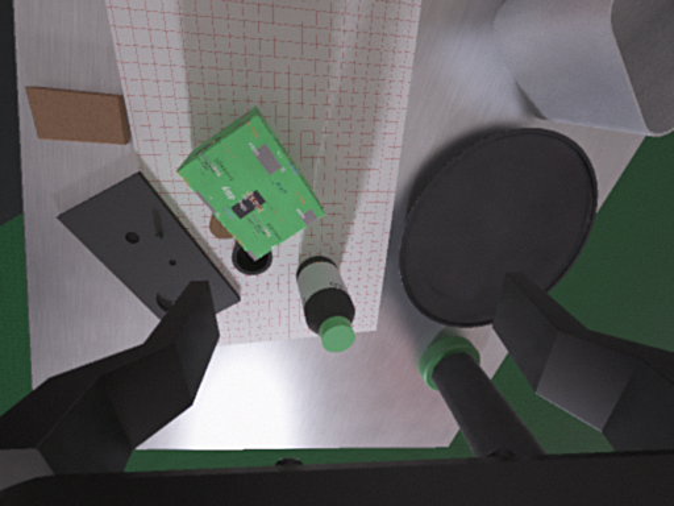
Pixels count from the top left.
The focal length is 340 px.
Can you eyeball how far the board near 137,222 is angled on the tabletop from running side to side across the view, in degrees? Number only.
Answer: 65
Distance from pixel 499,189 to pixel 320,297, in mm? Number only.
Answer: 243
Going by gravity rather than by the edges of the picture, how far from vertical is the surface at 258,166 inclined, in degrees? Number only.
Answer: 90
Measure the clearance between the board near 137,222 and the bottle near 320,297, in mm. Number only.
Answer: 65
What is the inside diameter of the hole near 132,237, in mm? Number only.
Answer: 12
